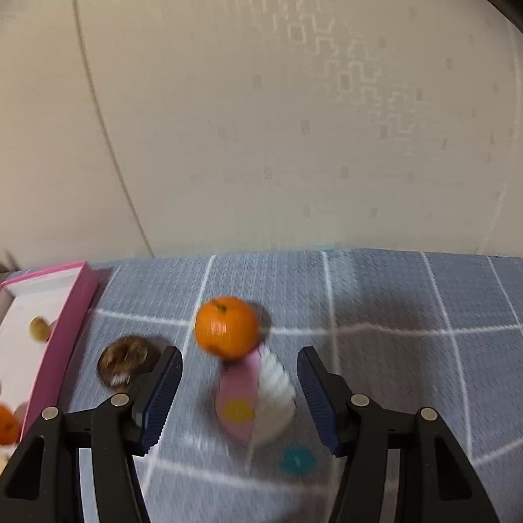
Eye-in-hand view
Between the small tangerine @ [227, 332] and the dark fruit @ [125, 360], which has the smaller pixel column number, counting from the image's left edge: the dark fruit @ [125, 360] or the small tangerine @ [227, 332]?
the dark fruit
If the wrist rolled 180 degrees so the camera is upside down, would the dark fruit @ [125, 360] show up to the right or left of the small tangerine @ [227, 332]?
right
